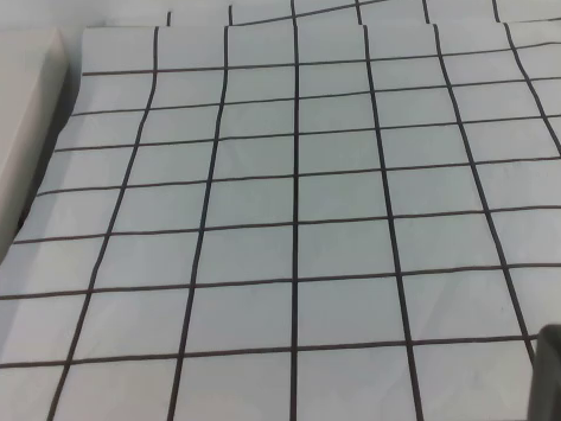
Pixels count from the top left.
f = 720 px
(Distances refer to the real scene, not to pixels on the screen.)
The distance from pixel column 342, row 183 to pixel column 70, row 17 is 27.4 centimetres.
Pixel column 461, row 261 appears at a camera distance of 36.1 centimetres.
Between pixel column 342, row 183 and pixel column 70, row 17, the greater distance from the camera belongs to pixel column 70, row 17.
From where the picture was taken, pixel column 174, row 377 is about 33.3 centimetres away.
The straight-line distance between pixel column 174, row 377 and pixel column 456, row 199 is 17.8 centimetres.
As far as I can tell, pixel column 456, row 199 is 39.4 centimetres from the camera.
